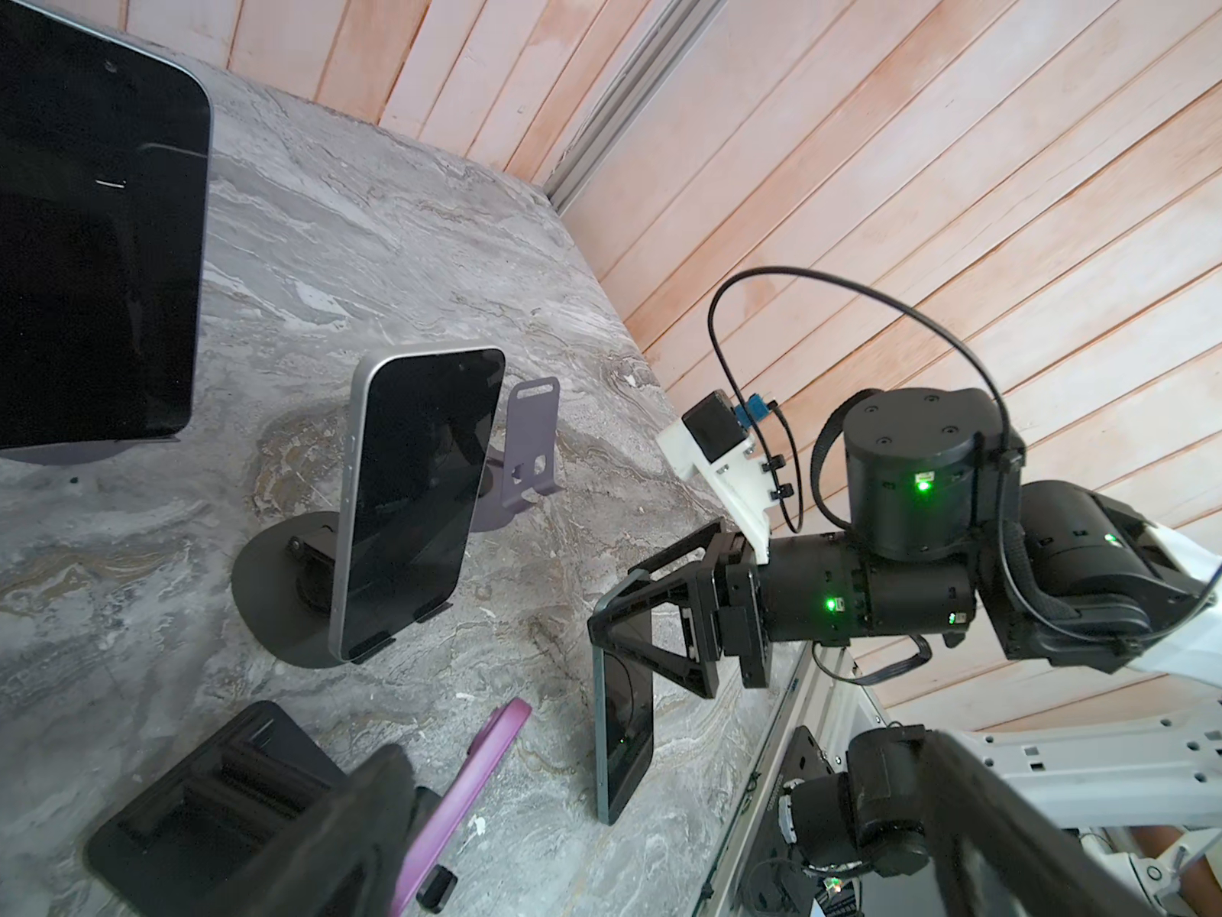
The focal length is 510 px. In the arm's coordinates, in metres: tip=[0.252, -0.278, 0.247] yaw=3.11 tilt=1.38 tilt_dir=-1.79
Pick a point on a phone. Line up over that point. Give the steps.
Phone: pixel (427, 393)
Spot straight below the gripper: (451, 852)
Offset right in the image ≈ -0.058 m
Offset up in the image ≈ 0.131 m
Image right, in the arm's axes = (cos(yaw), sin(yaw)) = (cos(3.11), sin(3.11)) = (-1.000, 0.032)
Image up, in the arm's axes = (-sin(yaw), cos(yaw)) = (-0.032, -1.000)
Move = offset right * image right + offset up * image up = -0.058 * (-1.000, 0.032) + 0.131 * (-0.032, -1.000) = (0.054, -0.133) m
New position = tip + move = (0.252, -0.278) + (0.054, -0.133) = (0.306, -0.411) m
Length of the move = sqrt(0.054^2 + (-0.133)^2) = 0.144 m
Lined up to begin with (within 0.02 m)? 0.144 >= 0.02, so no
